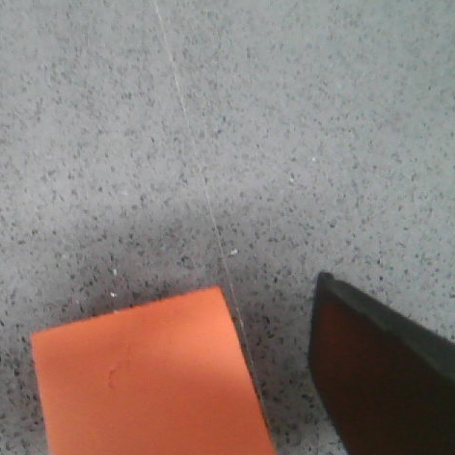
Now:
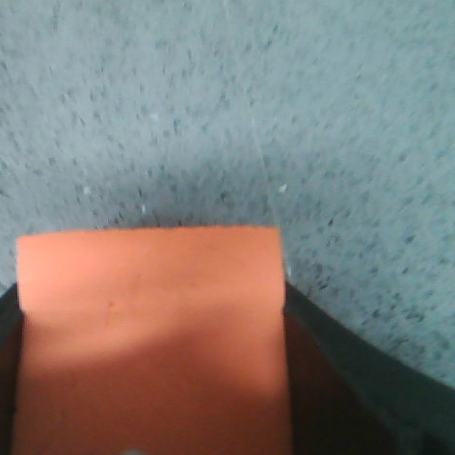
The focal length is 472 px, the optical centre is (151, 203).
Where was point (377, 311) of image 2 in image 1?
hidden
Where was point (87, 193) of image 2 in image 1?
[65, 259]
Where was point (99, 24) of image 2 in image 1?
[76, 116]
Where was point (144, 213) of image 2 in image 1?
[115, 275]
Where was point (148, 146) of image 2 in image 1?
[119, 218]
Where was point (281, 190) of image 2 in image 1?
[233, 253]
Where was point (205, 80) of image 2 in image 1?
[166, 162]
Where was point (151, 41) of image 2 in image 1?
[120, 130]
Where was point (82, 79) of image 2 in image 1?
[61, 162]
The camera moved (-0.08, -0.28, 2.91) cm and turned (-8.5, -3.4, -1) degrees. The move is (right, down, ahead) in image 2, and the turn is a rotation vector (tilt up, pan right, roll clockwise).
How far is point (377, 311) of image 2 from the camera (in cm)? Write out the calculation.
Same point in image 1: hidden, so can't triangulate
Depth by eye ≈ 17.4 cm
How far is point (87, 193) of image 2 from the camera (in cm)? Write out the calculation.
Same point in image 1: (65, 259)
Lens distortion: small
With the camera's turn undone = (65, 259) rotated by (8.5, 3.4, 1) degrees = (94, 187)
Shift in x = 94 − 87 = 7 px, too small to triangulate
Depth by eye ≈ 18.3 cm
